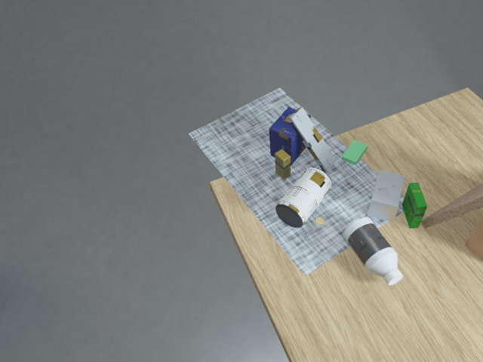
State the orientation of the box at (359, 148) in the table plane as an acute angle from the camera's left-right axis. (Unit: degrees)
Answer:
55
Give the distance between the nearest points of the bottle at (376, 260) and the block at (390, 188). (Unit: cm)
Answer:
3.4
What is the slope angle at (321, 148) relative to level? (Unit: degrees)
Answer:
52
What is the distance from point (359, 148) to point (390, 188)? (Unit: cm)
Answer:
15.9
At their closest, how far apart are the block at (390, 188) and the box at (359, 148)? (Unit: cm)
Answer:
6.7
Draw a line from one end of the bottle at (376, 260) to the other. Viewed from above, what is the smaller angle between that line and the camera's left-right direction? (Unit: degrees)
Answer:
66
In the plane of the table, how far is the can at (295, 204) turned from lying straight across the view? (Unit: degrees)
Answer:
53
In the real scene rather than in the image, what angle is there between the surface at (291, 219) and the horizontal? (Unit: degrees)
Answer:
90
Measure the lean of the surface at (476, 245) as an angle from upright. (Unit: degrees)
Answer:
0
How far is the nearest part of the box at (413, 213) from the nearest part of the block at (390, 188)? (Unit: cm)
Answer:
0.8
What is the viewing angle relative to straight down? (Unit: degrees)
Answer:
39
